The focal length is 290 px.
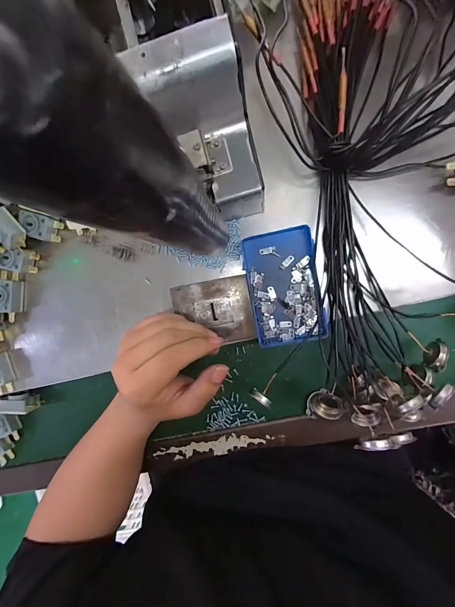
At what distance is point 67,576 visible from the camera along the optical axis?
0.279 meters

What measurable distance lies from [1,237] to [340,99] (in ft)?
1.179

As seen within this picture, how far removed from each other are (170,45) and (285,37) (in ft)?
0.779

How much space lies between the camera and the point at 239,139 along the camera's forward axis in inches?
8.96

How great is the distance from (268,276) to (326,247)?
65 millimetres

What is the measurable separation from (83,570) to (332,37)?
543 millimetres

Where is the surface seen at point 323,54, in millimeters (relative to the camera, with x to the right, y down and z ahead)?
(87, -226, 266)

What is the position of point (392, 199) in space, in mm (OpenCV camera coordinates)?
(211, -133, 375)

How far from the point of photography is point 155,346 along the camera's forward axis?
9.38 inches

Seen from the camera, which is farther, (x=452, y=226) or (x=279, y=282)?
(x=452, y=226)

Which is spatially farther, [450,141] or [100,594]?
[450,141]

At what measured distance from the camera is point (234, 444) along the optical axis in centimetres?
35.2

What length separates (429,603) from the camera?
0.202m

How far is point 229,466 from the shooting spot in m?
0.341

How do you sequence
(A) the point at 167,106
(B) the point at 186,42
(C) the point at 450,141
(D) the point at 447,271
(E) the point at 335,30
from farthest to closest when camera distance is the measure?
(D) the point at 447,271, (C) the point at 450,141, (E) the point at 335,30, (A) the point at 167,106, (B) the point at 186,42

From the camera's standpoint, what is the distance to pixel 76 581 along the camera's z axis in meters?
0.275

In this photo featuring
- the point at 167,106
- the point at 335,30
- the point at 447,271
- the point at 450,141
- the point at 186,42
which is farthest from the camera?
the point at 447,271

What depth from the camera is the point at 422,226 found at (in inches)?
14.28

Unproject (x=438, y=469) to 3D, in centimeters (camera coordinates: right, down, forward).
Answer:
(60.8, 47.8, 84.5)

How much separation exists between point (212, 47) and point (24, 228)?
0.878ft

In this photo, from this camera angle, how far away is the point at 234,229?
1.012ft

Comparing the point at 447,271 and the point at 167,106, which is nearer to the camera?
the point at 167,106
